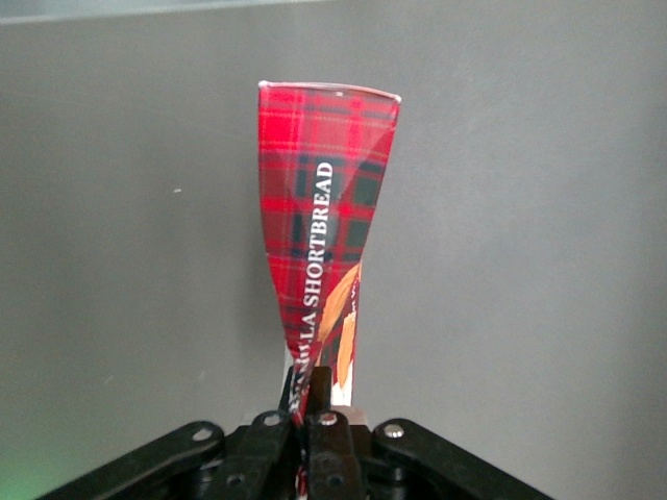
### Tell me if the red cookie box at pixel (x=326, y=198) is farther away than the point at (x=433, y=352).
nope

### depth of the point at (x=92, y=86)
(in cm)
Looks like 41.5 cm.

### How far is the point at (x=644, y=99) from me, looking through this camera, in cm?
38.3 cm or so.

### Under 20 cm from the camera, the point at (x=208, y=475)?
yep

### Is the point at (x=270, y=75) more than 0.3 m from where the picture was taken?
yep

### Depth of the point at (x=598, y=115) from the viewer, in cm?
Maybe 38.8 cm.

